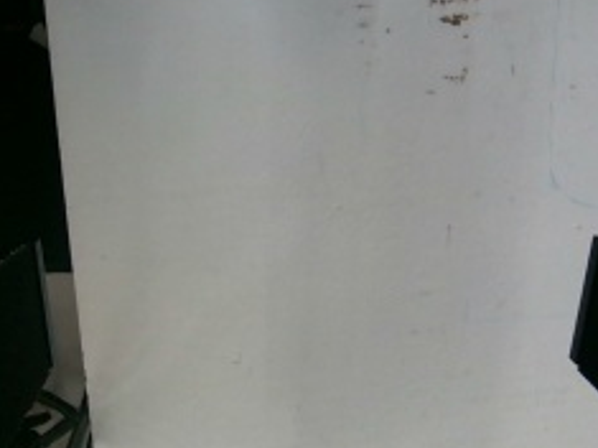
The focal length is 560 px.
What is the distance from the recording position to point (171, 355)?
0.353 metres

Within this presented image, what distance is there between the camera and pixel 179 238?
33.9 centimetres

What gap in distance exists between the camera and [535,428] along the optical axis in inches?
15.55

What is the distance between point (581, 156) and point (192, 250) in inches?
9.85

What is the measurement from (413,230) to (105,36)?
0.721 feet

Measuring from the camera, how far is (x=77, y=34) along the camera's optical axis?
0.309 m

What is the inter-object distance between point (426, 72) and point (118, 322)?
24.5cm

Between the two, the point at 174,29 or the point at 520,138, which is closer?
the point at 174,29

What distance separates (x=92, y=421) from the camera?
0.355 m

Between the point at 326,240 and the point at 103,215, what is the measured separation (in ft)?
0.457

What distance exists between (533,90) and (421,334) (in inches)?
6.58

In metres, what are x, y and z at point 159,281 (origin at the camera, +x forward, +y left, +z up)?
(0.342, 0.089, -0.036)

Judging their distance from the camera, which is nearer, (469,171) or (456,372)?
(469,171)

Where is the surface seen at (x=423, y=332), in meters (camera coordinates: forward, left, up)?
(0.370, -0.080, -0.071)

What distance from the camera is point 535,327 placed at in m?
0.380

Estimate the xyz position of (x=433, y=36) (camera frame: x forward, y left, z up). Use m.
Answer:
(0.334, -0.079, 0.111)

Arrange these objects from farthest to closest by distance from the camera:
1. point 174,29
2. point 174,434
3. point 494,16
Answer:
point 174,434 > point 494,16 > point 174,29

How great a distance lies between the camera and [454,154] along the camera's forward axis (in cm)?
35.0

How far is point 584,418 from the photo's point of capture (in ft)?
1.306

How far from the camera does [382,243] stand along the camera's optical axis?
355mm

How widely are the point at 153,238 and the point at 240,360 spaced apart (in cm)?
9.8

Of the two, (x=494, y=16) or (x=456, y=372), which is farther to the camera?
(x=456, y=372)

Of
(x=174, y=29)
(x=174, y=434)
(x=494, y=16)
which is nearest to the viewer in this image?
(x=174, y=29)
